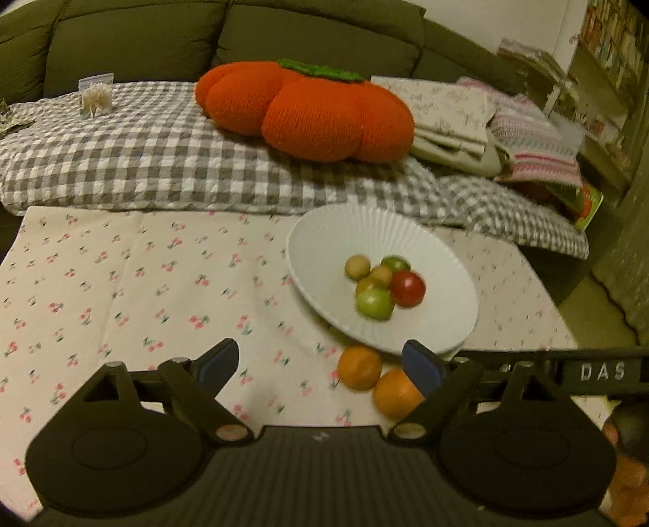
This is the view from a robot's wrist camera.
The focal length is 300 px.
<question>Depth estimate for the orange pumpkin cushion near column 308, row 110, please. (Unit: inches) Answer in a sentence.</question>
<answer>In camera coordinates, the orange pumpkin cushion near column 308, row 110 has a depth of 13.1 inches.</answer>
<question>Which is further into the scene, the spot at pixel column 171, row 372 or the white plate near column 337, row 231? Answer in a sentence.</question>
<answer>Between the white plate near column 337, row 231 and the spot at pixel column 171, row 372, the one that lies farther from the camera is the white plate near column 337, row 231.</answer>
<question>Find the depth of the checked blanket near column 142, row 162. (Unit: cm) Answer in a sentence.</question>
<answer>The checked blanket near column 142, row 162 lies at roughly 31.6 centimetres from the camera.</answer>
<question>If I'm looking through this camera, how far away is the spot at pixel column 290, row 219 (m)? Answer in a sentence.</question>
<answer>From the viewpoint of this photo, the spot at pixel column 290, row 219 is 0.377 metres away.</answer>
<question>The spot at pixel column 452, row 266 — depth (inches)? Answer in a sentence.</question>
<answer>The camera sees the spot at pixel column 452, row 266 at a depth of 13.5 inches.</answer>
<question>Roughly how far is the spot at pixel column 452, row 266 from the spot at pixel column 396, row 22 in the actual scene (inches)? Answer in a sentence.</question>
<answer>The segment joining the spot at pixel column 452, row 266 and the spot at pixel column 396, row 22 has a length of 32.0 inches.</answer>
